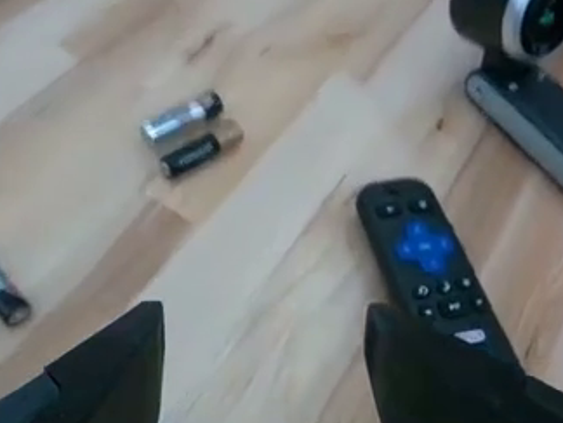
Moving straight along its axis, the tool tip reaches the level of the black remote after 134 mm.
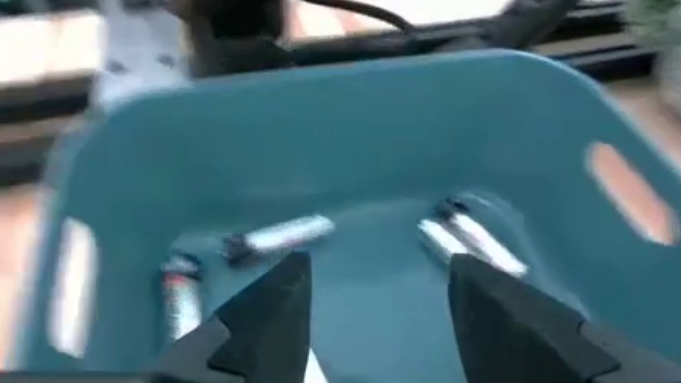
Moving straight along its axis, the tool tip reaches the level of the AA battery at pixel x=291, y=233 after 111 mm.
